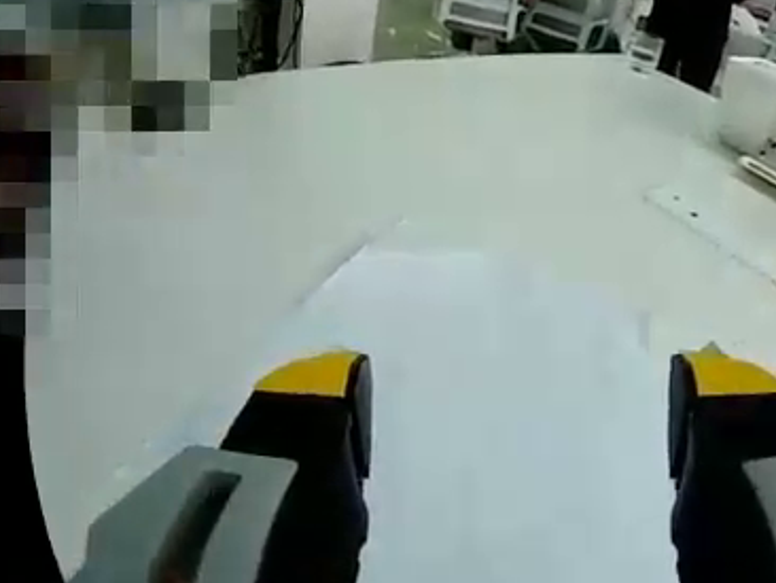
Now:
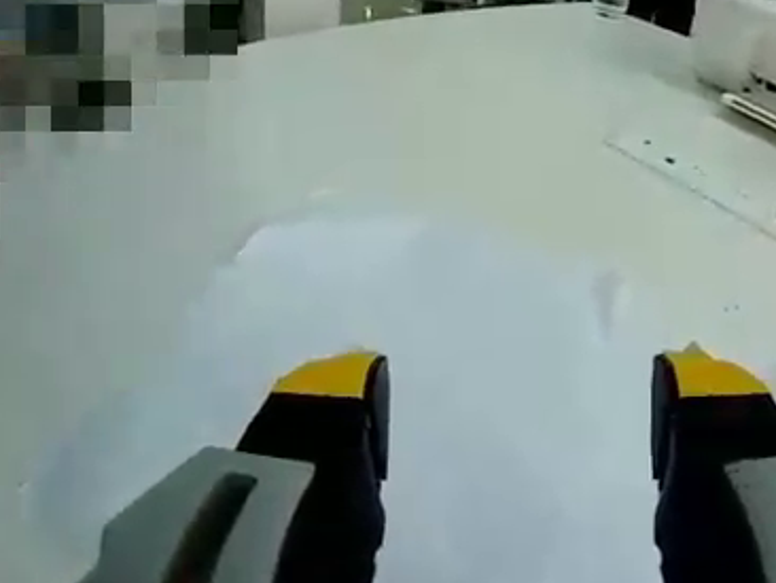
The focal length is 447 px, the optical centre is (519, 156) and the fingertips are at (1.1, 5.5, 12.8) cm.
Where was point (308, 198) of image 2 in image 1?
[370, 228]
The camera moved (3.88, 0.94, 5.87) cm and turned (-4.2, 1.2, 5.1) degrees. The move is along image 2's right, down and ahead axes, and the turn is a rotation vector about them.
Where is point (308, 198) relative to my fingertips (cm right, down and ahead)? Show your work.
Match in image 1: (370, 228)
Lens distortion: too large to triangulate
Depth by eye ~ 28.1 cm
Right of the camera ~ -14.4 cm
Down from the camera ~ 2.9 cm
From the fingertips = (right, down, depth) - fingertips = (-14.4, 2.9, 28.1) - (1.1, 5.5, 12.8) = (-15.5, -2.6, 15.3) cm
Between the fingers? no
